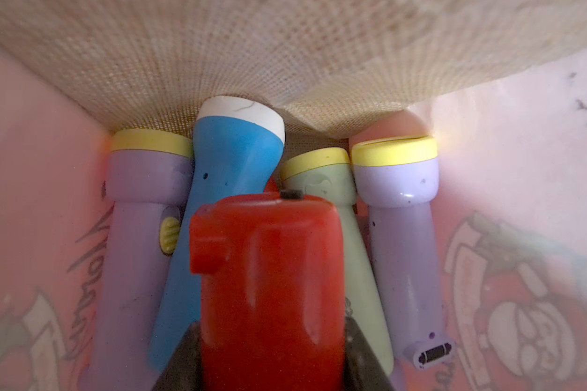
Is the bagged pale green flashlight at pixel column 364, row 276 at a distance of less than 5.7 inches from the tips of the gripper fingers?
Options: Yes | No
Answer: Yes
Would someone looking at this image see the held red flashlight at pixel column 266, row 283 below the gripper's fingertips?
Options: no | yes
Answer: no
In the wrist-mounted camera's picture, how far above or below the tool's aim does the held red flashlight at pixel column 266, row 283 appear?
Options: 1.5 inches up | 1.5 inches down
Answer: 1.5 inches up
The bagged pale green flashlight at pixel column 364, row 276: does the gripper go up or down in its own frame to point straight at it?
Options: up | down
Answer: down
